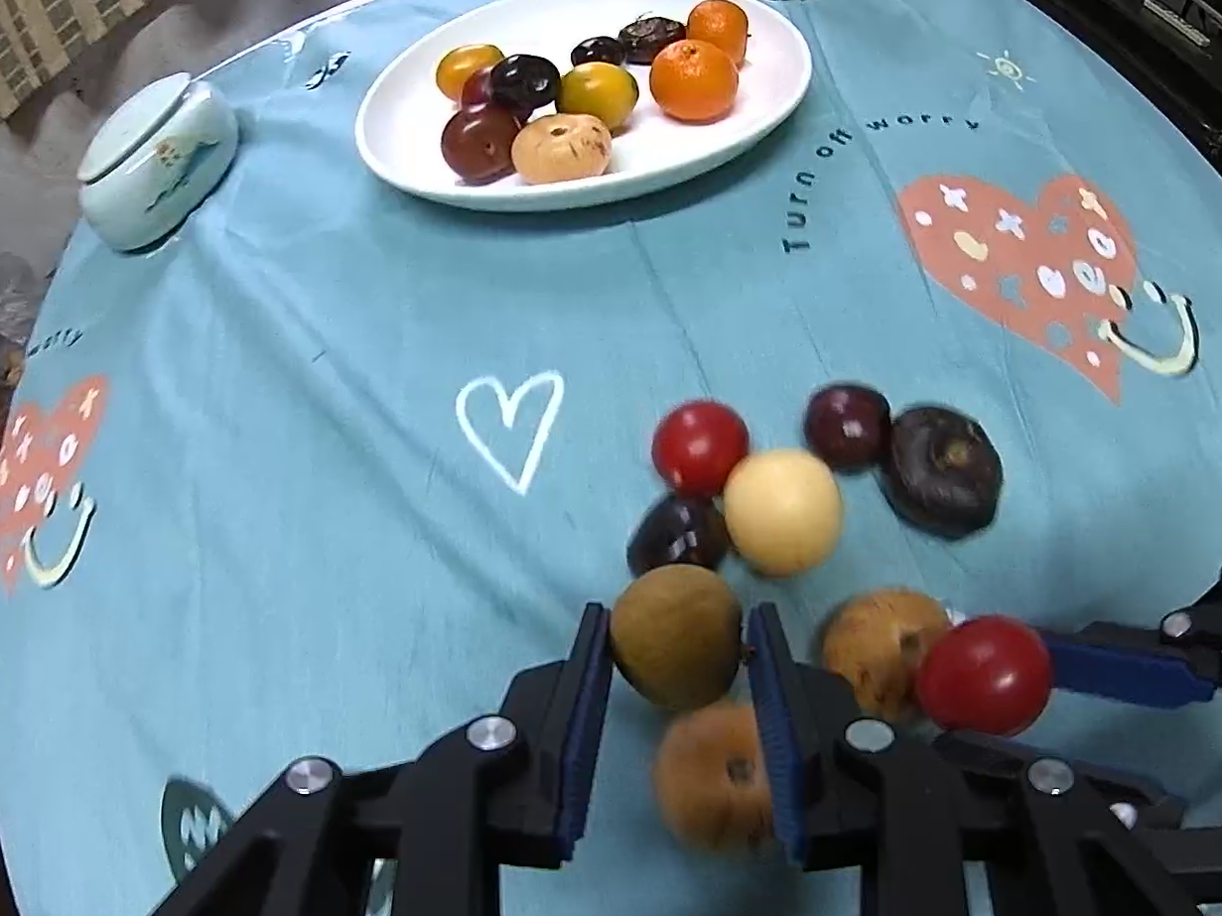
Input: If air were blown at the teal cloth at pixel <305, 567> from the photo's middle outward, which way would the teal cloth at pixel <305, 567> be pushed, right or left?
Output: left
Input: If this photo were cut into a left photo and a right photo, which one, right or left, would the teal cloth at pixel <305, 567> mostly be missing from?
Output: right
